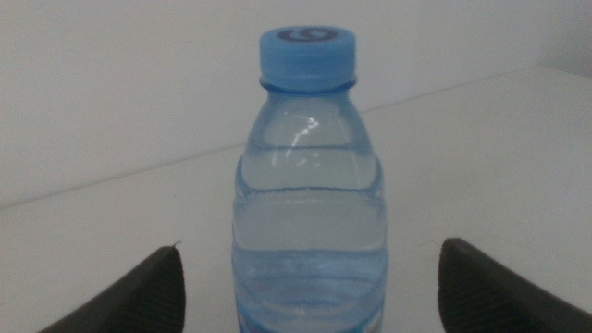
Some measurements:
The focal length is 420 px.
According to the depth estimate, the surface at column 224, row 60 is 40.1 cm from the camera.
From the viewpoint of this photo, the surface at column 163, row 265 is 10.3 cm away.
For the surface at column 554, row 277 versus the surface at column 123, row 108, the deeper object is the surface at column 123, row 108.
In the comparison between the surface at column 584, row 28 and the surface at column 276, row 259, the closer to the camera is the surface at column 276, row 259.
